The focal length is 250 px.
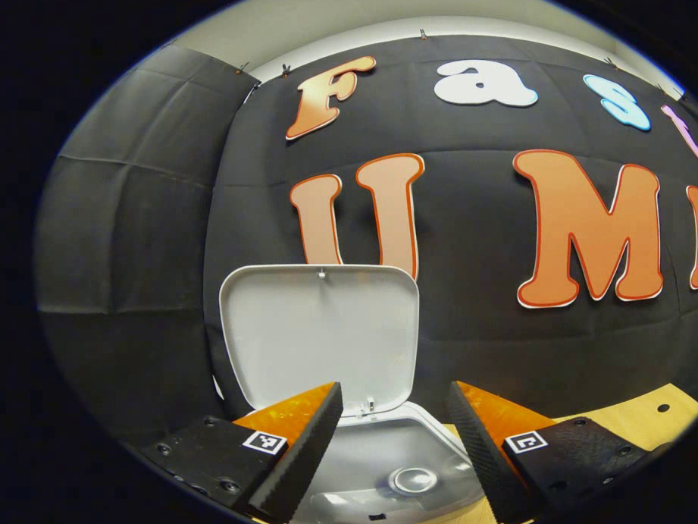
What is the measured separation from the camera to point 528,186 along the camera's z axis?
311 mm

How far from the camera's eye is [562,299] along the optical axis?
0.287m

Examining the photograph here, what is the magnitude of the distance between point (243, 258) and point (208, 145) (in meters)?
0.530

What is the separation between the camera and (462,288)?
14.93 inches

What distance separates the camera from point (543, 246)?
30.4 centimetres

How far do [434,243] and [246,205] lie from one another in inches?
20.65

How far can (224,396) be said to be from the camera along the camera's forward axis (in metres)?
0.645

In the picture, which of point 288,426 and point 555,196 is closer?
point 288,426

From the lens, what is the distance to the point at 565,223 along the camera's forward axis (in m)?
0.281

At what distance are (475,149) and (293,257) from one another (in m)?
0.453

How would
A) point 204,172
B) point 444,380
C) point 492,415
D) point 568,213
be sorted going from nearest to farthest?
point 492,415 → point 568,213 → point 444,380 → point 204,172

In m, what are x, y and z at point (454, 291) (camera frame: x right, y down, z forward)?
(0.180, 0.058, 0.387)

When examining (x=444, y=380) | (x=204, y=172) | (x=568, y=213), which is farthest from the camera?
(x=204, y=172)

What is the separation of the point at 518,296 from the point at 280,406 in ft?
1.278

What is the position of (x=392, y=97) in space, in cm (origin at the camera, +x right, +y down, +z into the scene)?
(7.7, -42.5, 42.6)

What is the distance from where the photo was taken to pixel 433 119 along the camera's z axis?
0.387m

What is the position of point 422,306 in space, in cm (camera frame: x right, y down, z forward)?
(13.1, 9.2, 41.6)

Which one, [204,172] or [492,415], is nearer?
[492,415]

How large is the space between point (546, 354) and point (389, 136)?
1.889 feet

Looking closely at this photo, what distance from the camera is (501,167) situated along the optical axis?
1.085ft

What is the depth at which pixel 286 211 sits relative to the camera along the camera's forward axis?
0.559 m

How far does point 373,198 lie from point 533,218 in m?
0.294

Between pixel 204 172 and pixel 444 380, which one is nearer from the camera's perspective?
pixel 444 380
